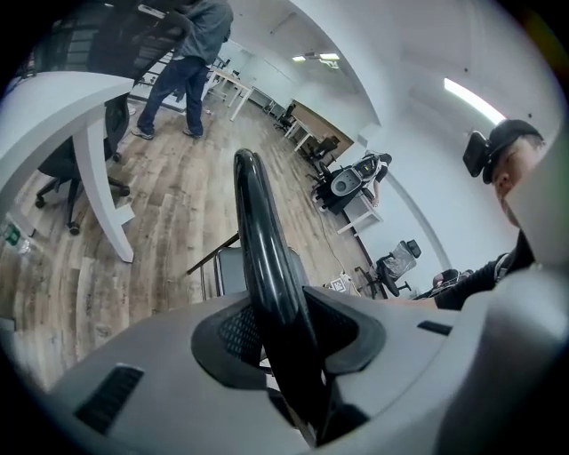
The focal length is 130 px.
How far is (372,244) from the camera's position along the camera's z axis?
2596 mm

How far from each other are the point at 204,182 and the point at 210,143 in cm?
74.4

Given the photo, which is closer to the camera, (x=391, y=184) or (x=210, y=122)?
(x=210, y=122)

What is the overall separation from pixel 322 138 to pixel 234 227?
4.306 metres

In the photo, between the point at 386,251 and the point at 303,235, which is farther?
the point at 386,251

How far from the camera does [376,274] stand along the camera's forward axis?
1.795 m

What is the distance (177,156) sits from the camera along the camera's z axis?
96.7 cm

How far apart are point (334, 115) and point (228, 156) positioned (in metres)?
4.114

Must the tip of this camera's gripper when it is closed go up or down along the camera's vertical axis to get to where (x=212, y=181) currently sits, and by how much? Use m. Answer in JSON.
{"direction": "up", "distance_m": 0.428}

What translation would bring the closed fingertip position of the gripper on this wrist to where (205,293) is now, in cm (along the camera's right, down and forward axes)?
(-45.7, 35.6, 54.7)

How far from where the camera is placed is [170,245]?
63.9 centimetres

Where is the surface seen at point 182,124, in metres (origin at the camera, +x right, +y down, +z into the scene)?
(-1.276, -1.245, 1.222)

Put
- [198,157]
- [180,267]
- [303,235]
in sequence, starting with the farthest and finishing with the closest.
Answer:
1. [303,235]
2. [198,157]
3. [180,267]

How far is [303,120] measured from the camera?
4.489 metres

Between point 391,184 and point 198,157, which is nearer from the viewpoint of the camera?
point 198,157

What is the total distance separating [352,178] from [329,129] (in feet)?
9.650

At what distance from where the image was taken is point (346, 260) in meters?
1.937

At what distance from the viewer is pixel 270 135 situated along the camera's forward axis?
3196 mm

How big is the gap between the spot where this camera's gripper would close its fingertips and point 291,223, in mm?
1432

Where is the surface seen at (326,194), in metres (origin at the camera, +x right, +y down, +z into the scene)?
(0.761, -0.511, 2.276)

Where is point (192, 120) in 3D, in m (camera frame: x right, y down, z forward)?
(-1.019, -1.151, 1.104)

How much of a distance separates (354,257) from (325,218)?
2.926ft

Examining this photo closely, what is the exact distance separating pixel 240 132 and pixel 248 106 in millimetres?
3408

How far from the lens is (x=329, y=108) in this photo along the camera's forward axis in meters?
3.636

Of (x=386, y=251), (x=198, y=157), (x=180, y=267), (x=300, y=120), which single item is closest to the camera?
(x=180, y=267)

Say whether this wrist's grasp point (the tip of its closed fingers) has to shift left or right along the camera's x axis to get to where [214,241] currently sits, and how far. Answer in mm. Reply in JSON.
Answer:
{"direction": "left", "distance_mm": 476}

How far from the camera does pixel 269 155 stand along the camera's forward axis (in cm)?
232.1
